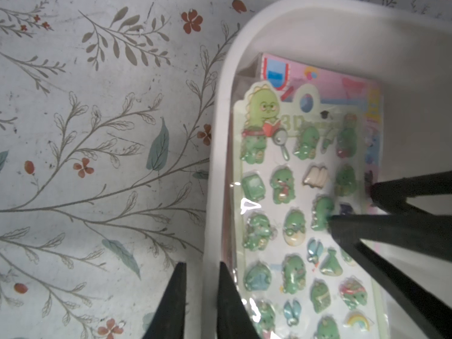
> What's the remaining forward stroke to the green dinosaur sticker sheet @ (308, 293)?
0.008 m
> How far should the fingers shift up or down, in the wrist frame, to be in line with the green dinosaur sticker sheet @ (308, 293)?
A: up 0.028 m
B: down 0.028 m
B: down 0.028 m
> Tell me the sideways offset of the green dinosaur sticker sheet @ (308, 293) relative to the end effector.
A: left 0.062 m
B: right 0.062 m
B: right 0.062 m
